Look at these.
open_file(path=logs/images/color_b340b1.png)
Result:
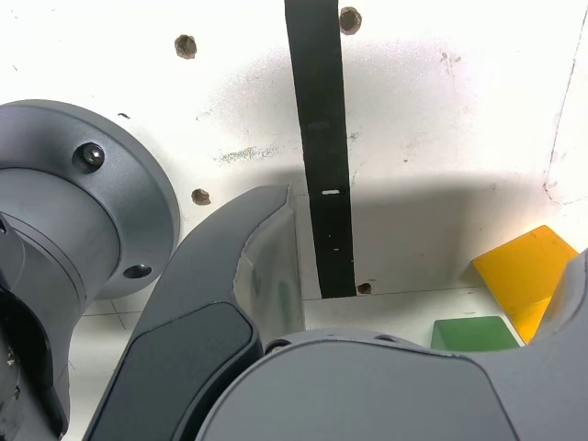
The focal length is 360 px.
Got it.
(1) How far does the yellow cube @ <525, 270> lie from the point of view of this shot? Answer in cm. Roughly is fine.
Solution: It's roughly 17 centimeters from the lens.
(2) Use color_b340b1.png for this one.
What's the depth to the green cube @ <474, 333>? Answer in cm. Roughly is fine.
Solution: The green cube @ <474, 333> sits about 20 centimeters away.
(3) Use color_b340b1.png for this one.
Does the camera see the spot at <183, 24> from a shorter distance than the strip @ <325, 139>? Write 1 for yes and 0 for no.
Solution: 1
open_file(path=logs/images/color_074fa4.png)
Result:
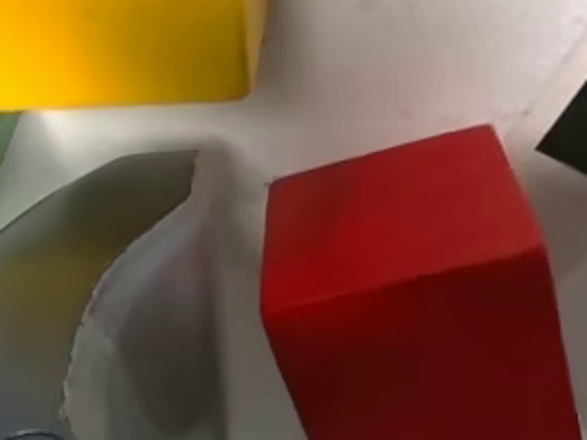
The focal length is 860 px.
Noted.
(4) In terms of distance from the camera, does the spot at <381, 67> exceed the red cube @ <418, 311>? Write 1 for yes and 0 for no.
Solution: 1
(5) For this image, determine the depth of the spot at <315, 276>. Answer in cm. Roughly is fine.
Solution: 12 centimeters, roughly.
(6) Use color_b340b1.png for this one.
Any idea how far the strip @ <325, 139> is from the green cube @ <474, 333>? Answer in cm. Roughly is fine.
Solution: Approximately 14 centimeters.
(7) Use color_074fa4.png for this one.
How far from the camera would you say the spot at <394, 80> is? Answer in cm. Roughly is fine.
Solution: The camera is 14 centimeters from the spot at <394, 80>.
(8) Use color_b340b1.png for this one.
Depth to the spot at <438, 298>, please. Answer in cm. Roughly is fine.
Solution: Depth: 21 centimeters.
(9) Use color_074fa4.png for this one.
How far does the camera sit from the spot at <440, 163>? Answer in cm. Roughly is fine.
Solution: The camera is 14 centimeters from the spot at <440, 163>.
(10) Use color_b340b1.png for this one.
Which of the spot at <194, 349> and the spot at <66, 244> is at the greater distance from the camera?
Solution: The spot at <66, 244> is the more distant one.
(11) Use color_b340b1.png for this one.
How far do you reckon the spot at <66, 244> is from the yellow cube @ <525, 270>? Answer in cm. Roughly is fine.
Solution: I'd say 20 centimeters.
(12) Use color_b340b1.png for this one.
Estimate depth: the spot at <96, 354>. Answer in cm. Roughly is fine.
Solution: It's about 24 centimeters away.
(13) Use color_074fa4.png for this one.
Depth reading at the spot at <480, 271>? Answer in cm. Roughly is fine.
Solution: The spot at <480, 271> sits about 12 centimeters away.
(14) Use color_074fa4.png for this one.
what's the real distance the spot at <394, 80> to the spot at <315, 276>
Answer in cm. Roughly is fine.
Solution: 4 centimeters or so.
